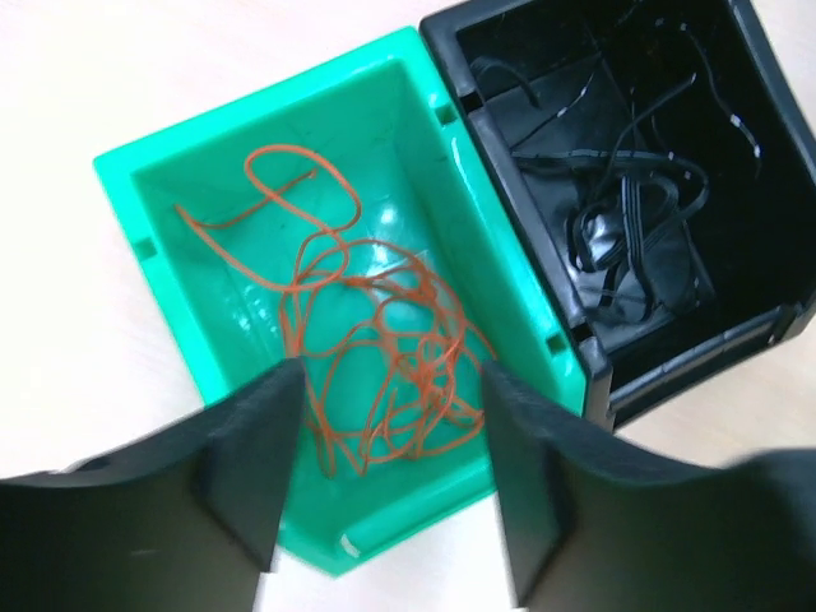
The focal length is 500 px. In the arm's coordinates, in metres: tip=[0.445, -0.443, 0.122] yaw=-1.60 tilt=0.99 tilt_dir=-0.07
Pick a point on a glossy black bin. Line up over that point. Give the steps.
Glossy black bin: at (672, 82)
Spot straight below the gripper: (387, 365)
Offset right in the picture ≈ 0.124 m
Offset up in the picture ≈ 0.122 m
Picture right, in the arm's axes = (cos(yaw), sin(yaw)) = (cos(-1.60), sin(-1.60)) = (-0.029, -1.000)
Picture up, in the arm's axes = (-sin(yaw), cos(yaw)) = (1.000, -0.029)
Move = offset right · picture right + offset up · picture up = 0.124 · (-0.029, -1.000) + 0.122 · (1.000, -0.029) = (0.118, -0.128) m
Goal = tip + move = (0.445, -0.443) + (0.118, -0.128) = (0.563, -0.571) m
Length of the move = √(0.118² + (-0.128)²) = 0.174 m
Already lined up (within 0.02 m)? 0.174 ≥ 0.02, so no
